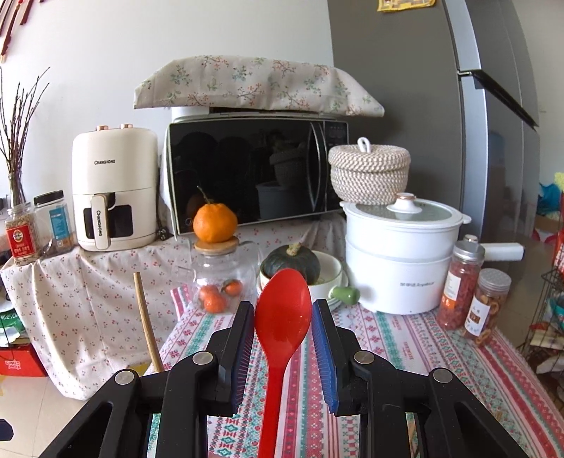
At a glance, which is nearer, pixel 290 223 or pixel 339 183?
pixel 339 183

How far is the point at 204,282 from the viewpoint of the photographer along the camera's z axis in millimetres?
465

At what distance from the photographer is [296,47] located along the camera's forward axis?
83.6cm

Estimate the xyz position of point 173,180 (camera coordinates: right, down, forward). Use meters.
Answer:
(-0.231, -0.119, 0.506)

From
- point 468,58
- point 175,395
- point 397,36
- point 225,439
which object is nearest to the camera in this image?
point 175,395

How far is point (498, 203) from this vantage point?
54.1 centimetres

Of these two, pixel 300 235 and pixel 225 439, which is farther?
pixel 300 235

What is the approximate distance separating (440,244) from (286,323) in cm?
35.5

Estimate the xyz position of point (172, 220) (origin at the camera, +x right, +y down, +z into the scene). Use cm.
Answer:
(-24.5, -3.6, 54.3)

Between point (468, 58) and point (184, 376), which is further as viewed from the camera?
point (468, 58)

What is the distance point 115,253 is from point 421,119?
880 millimetres

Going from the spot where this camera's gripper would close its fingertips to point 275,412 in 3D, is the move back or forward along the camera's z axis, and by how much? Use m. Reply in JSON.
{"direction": "back", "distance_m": 0.031}

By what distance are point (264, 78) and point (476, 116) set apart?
0.515 metres

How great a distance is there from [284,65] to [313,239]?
0.474 meters

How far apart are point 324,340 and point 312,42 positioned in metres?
1.138

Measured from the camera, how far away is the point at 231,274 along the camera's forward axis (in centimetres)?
51.2

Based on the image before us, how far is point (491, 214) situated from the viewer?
522mm

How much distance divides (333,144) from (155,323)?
666 millimetres

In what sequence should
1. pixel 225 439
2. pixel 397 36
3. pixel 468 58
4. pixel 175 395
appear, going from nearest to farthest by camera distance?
pixel 175 395
pixel 225 439
pixel 468 58
pixel 397 36

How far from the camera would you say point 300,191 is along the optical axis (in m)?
0.660

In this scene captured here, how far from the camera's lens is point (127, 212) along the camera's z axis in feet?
1.742

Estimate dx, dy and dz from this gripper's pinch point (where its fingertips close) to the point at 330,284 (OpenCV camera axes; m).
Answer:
(0.079, 0.044, 0.299)

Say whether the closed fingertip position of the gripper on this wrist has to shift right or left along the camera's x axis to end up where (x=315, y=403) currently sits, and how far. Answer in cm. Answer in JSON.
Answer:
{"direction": "right", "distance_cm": 3.9}

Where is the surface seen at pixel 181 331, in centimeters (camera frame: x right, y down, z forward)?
(-17.9, 16.6, 41.0)

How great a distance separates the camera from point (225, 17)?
0.699 metres

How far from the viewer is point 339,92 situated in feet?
1.909

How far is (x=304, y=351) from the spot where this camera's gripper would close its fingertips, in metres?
0.280
